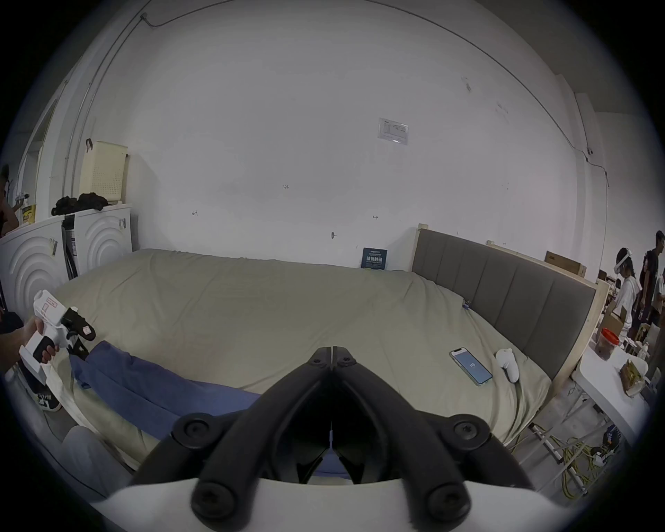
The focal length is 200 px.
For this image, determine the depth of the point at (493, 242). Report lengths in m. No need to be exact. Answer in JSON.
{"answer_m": 1.45}
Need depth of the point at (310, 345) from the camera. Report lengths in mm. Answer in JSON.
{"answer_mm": 482}
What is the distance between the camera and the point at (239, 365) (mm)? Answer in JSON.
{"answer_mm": 370}
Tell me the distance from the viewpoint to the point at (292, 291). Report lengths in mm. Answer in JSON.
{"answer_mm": 778}
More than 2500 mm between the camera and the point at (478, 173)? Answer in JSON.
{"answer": false}
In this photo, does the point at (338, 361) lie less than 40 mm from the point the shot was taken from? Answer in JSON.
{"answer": false}
